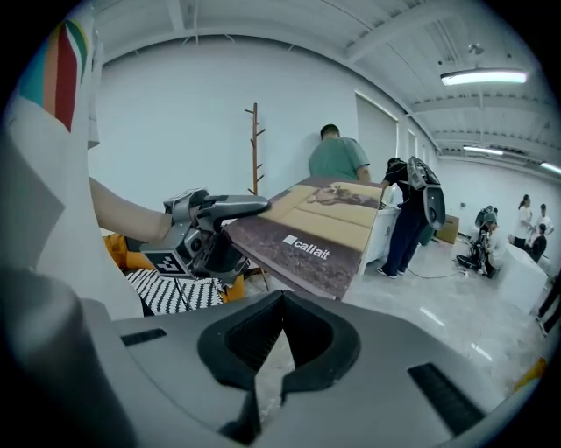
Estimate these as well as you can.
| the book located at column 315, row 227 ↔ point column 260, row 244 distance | 6.5cm |
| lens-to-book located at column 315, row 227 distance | 15.0cm |
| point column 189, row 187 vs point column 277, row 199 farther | point column 189, row 187 |
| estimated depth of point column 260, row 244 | 14.6cm |
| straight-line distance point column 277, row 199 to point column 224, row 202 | 8.4cm |
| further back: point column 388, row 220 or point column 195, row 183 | point column 388, row 220 |
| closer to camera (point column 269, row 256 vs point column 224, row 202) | point column 269, row 256 |
